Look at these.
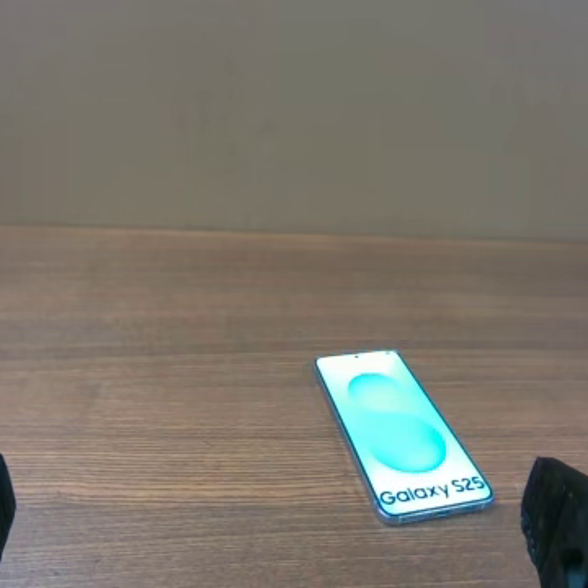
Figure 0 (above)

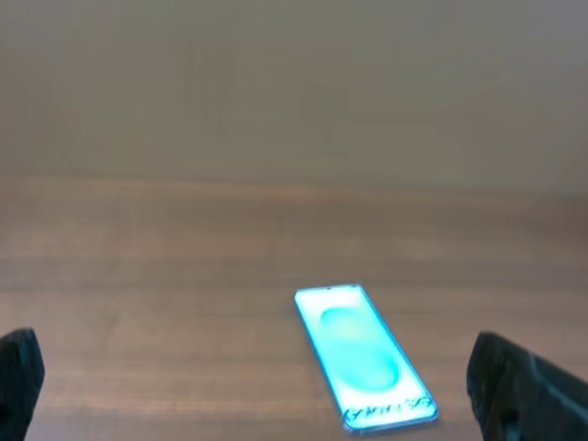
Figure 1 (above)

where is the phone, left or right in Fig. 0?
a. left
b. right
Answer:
b
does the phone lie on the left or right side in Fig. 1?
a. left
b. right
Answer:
b
